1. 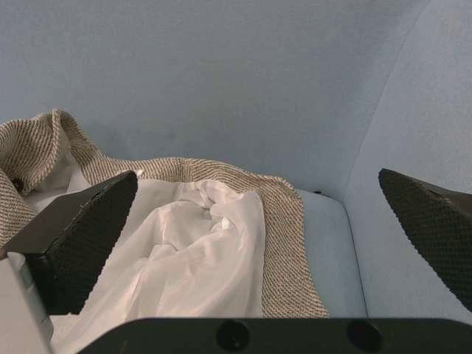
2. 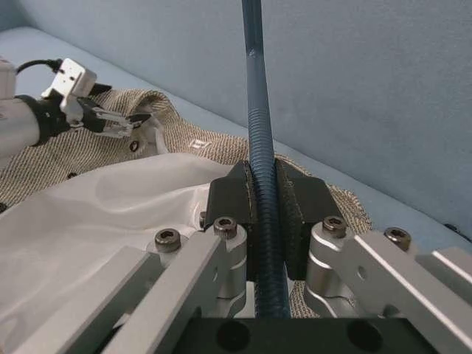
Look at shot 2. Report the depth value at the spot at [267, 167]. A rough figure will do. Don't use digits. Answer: one hundred eighty-two millimetres
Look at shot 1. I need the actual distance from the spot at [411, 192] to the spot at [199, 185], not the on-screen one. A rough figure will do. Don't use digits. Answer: three hundred nine millimetres
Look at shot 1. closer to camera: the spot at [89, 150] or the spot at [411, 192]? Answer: the spot at [411, 192]
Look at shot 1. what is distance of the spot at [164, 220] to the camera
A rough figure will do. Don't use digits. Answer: three hundred twenty-four millimetres
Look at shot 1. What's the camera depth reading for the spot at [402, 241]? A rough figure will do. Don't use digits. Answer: three hundred five millimetres
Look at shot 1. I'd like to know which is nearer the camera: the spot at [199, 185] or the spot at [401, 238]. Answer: the spot at [401, 238]
